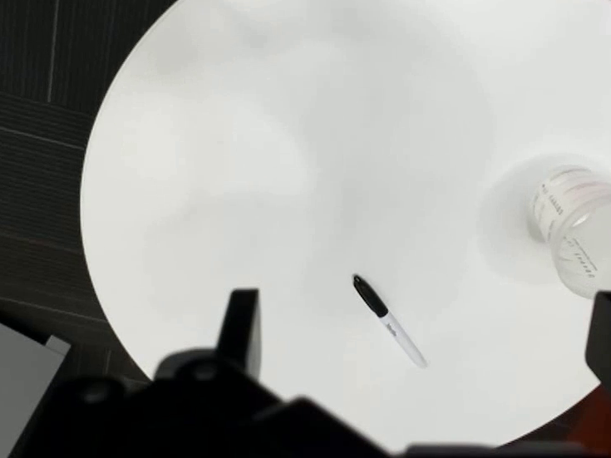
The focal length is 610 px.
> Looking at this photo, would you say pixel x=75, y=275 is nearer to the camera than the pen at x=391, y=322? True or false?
False
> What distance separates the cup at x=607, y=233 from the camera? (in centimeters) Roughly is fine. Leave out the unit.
52
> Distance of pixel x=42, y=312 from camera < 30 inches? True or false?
False
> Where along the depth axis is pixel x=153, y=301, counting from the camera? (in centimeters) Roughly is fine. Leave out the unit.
65
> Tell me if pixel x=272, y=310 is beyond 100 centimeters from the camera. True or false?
False
